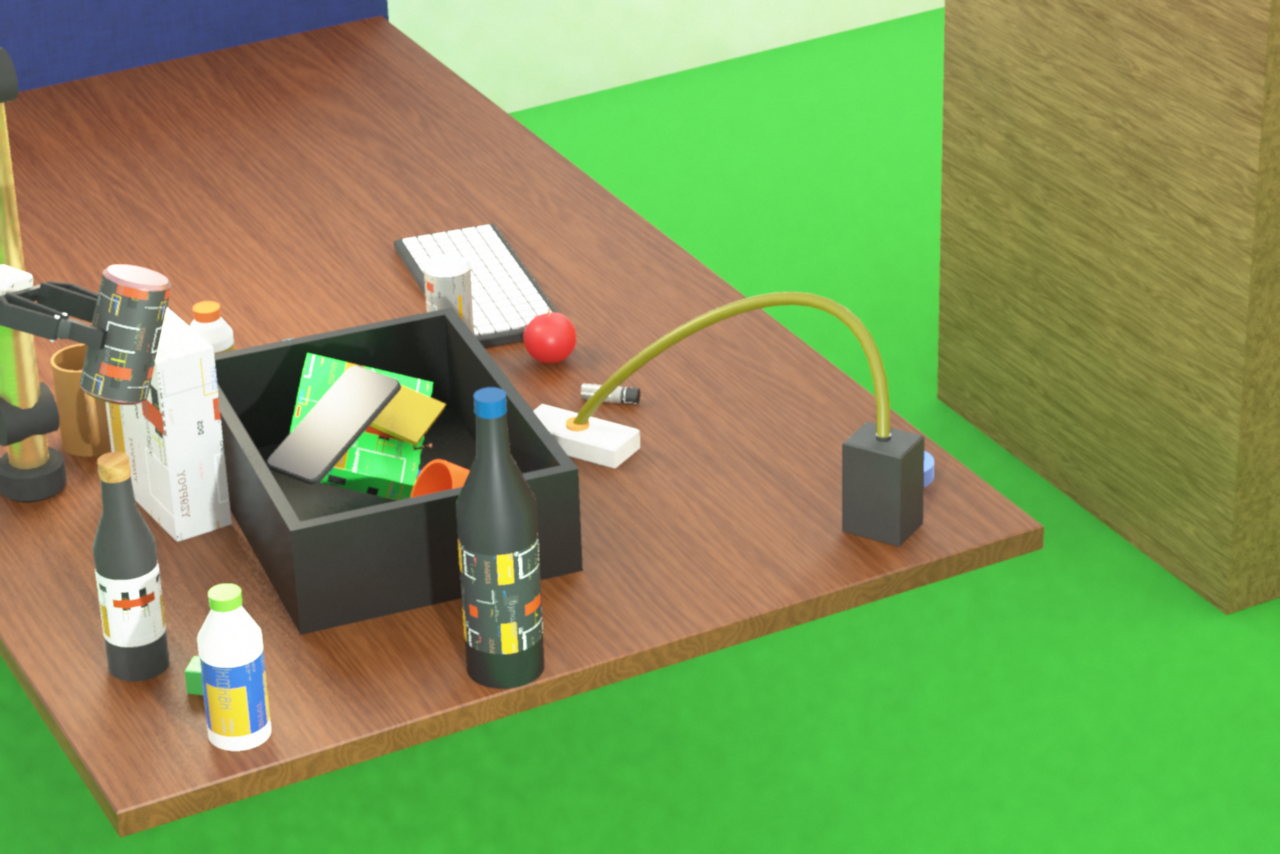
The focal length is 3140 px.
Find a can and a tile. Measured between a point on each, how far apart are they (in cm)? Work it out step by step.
Can: pixel (128, 334), depth ≈ 298.0 cm
Tile: pixel (408, 415), depth ≈ 331.9 cm
Gap in the image plane ≈ 25.2 cm
Depth gap = 331.9 - 298.0 = 33.9 cm
Total distance = √(gap in the image plane² + depth gap²) = √(25.2² + 33.9²) = 42.2 cm
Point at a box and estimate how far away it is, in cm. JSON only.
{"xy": [177, 437], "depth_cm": 323.9}
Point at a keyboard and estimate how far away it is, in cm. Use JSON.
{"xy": [493, 280], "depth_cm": 378.1}
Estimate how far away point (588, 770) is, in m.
4.13
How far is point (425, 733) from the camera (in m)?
3.00
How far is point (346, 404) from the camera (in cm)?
327.8
